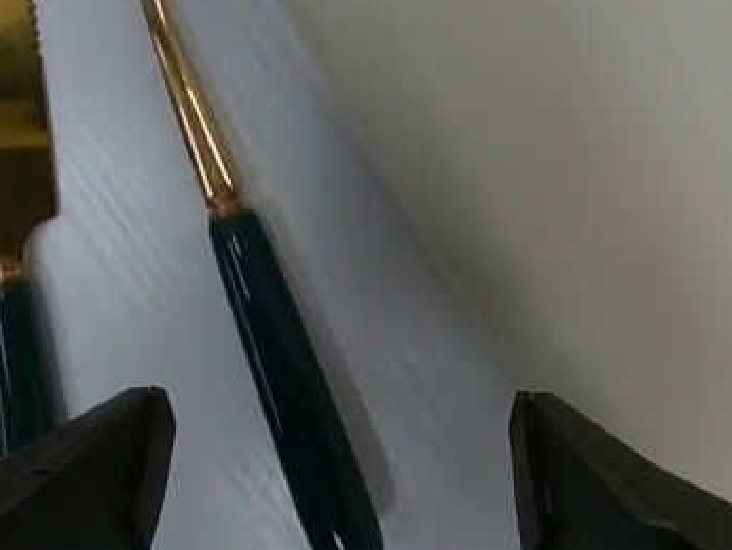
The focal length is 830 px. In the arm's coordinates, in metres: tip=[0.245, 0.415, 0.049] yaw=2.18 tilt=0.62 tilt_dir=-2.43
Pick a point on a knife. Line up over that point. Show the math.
Knife: pixel (3, 79)
Going straight down, the gripper lands at: (353, 358)
Error right in the image ~ -0.069 m
Error up in the image ~ 0.058 m
Image right, in the arm's axes = (cos(yaw), sin(yaw)) = (cos(2.18), sin(2.18)) = (-0.572, 0.820)
Image up, in the arm's axes = (-sin(yaw), cos(yaw)) = (-0.820, -0.572)
Move = error right * image right + error up * image up = -0.069 * (-0.572, 0.820) + 0.058 * (-0.820, -0.572) = (-0.008, -0.090) m
Goal = tip + move = (0.245, 0.415) + (-0.008, -0.090) = (0.237, 0.325) m
Length of the move = sqrt((-0.008)**2 + (-0.090)**2) = 0.090 m
Lined up before the move (within 0.02 m)? 0.090 >= 0.02, so no
